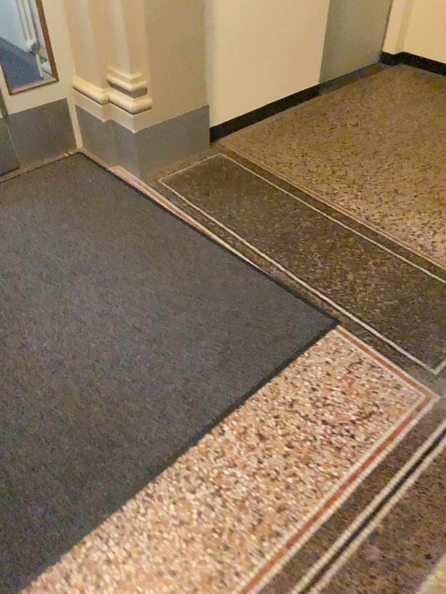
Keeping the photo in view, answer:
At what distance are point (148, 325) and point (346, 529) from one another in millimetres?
1042

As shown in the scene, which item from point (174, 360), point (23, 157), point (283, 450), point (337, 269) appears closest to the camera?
point (283, 450)

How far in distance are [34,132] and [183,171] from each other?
2.90ft

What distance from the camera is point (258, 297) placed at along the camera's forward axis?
2.15 m

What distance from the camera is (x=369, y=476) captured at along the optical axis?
158 cm

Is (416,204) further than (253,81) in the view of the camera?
No

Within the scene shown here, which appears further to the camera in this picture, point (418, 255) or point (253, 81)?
point (253, 81)

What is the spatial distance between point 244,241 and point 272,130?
123cm

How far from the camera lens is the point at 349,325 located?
2.04 m

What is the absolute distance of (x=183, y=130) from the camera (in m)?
2.89

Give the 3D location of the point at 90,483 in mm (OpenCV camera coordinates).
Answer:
(-413, 583, 1547)

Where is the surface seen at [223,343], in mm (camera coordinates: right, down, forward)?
(1, 186, 1954)

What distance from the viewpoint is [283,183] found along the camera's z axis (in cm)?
282

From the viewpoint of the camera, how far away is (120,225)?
8.27 feet

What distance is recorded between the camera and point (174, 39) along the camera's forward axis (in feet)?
8.37

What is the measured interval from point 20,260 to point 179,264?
0.75 m

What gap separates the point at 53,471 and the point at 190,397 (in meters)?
0.51

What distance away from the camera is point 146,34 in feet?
8.05

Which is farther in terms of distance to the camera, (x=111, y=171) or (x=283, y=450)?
(x=111, y=171)

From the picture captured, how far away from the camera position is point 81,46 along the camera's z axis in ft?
8.79

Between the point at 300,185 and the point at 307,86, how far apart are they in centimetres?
112

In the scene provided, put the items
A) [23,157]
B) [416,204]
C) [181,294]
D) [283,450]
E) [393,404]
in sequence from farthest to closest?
[23,157] > [416,204] > [181,294] > [393,404] > [283,450]

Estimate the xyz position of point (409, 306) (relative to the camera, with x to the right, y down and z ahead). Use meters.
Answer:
(0.79, 0.04, 2.10)
